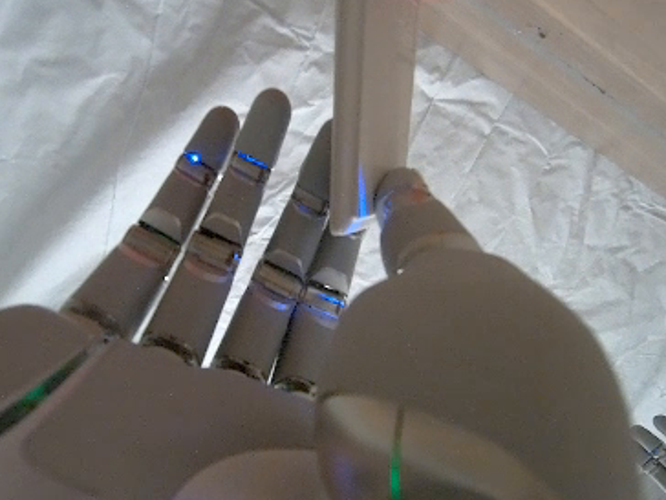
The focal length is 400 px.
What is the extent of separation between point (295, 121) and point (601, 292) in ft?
2.182

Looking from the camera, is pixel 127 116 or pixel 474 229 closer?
pixel 127 116

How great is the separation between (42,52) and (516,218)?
76.9 centimetres

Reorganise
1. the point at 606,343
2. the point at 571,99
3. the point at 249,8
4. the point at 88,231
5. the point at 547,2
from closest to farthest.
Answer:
the point at 547,2 → the point at 571,99 → the point at 249,8 → the point at 88,231 → the point at 606,343

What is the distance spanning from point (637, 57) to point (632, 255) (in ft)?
2.211

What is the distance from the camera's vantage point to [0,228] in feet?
2.029

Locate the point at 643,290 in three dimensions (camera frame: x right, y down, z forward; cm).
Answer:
(59.4, 7.5, 85.1)

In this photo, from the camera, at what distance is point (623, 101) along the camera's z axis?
37.6 centimetres

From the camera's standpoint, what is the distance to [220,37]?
0.542m

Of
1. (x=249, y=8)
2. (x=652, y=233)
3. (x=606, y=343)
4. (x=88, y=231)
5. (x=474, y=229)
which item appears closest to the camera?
(x=249, y=8)

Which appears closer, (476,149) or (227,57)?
(227,57)

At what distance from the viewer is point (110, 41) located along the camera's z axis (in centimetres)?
53.5

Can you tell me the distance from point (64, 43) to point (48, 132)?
4.93 inches

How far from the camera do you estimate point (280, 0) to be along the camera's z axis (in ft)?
1.752

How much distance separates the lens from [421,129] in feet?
2.136

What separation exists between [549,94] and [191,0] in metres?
0.459

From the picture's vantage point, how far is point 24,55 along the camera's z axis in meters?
0.516

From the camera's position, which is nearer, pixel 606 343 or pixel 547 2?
pixel 547 2

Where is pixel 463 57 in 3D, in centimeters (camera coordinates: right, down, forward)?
(17.6, -24.4, 59.5)

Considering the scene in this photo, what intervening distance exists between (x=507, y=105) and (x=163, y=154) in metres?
0.528

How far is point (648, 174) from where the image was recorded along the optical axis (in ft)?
2.122

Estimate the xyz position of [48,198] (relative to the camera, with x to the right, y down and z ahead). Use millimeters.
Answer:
(-453, -75, 605)

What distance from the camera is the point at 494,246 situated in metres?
0.761
